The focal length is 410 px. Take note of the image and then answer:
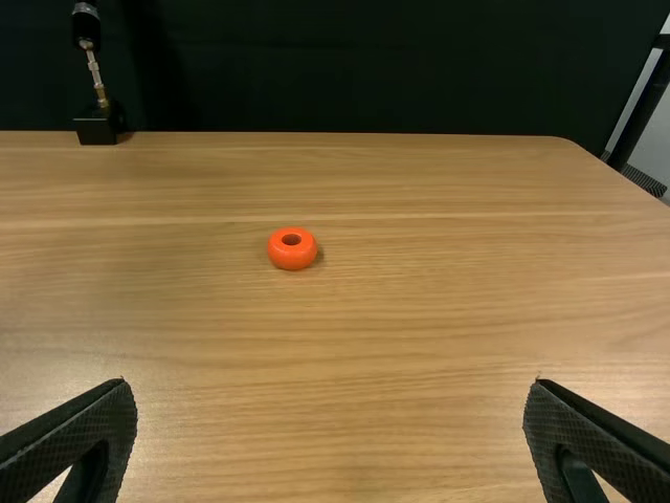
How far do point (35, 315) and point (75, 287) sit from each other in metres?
0.035

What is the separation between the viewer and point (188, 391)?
253mm

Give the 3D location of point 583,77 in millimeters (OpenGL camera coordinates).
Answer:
(449, 310, -706)

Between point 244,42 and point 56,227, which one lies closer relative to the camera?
point 56,227

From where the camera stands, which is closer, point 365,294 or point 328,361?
point 328,361

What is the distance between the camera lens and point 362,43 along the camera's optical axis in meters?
0.650

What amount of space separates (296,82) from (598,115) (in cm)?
56.2

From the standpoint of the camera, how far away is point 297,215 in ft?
1.381

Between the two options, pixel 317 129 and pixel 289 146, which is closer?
pixel 289 146

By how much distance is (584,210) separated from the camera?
46.4 cm

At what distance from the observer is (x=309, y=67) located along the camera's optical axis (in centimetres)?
66.5

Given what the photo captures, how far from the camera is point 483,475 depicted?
222 mm

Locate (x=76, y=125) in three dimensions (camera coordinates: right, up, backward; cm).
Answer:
(-32.4, 16.5, -51.8)

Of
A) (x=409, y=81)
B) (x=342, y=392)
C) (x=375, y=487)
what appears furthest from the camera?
(x=409, y=81)

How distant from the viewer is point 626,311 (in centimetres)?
33.2

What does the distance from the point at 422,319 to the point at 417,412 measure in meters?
0.081

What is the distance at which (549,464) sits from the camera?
3.30 inches

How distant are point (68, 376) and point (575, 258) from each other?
430 mm

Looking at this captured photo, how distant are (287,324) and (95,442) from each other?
223mm

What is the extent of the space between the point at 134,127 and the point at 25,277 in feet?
1.473

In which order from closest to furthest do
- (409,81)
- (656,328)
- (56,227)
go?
1. (656,328)
2. (56,227)
3. (409,81)

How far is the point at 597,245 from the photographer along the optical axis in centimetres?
40.8

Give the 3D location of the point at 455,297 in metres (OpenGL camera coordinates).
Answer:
(0.105, -0.036, -0.336)
